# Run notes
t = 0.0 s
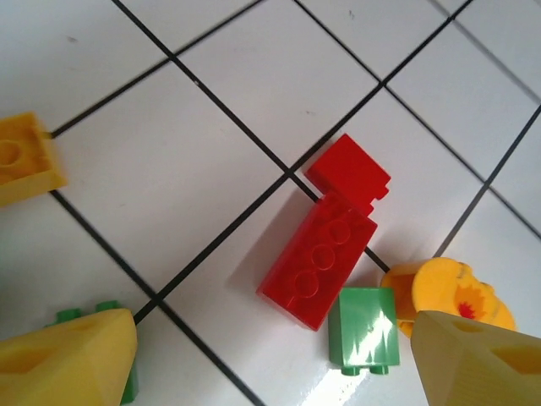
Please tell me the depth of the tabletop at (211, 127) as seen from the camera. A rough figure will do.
About 0.19 meters.
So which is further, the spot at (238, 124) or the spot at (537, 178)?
The spot at (537, 178).
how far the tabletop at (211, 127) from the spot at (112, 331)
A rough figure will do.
About 0.14 meters.
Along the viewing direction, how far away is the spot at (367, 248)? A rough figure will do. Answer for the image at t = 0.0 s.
About 0.20 meters.
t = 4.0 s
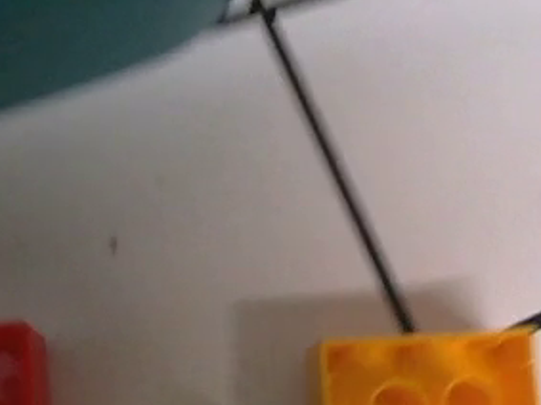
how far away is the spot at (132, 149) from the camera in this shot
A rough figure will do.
About 0.18 meters.
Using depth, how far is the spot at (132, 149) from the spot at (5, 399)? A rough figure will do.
About 0.07 meters.
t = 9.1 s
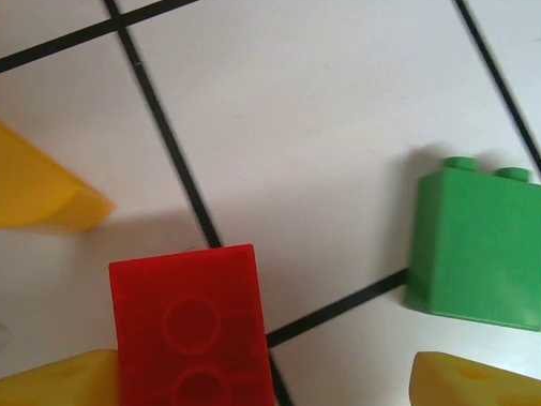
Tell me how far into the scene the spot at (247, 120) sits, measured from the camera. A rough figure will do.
About 0.12 meters.
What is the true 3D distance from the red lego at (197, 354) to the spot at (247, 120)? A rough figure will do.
About 0.07 meters.
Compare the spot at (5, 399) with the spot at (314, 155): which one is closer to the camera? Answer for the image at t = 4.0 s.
The spot at (5, 399).
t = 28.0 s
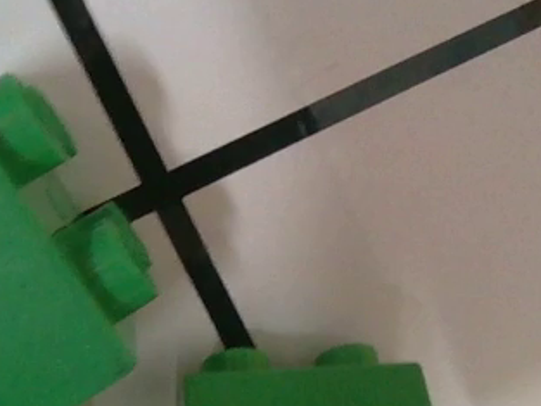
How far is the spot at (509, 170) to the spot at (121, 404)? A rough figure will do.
About 0.07 meters.
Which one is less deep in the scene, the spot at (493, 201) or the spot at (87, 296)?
The spot at (87, 296).
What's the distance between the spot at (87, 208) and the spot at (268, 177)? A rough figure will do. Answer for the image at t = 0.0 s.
About 0.10 meters.
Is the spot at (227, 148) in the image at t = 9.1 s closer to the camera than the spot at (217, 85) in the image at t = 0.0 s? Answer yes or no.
Yes.
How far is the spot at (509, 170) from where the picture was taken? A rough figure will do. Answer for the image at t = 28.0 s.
About 0.10 meters.
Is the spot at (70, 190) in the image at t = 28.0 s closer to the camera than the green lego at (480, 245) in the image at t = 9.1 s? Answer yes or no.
Yes.
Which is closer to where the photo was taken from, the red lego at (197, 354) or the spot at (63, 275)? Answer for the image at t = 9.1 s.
The red lego at (197, 354).
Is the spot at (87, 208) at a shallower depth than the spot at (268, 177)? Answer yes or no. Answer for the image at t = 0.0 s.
Yes.
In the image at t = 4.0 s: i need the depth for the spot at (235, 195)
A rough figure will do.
About 0.18 meters.
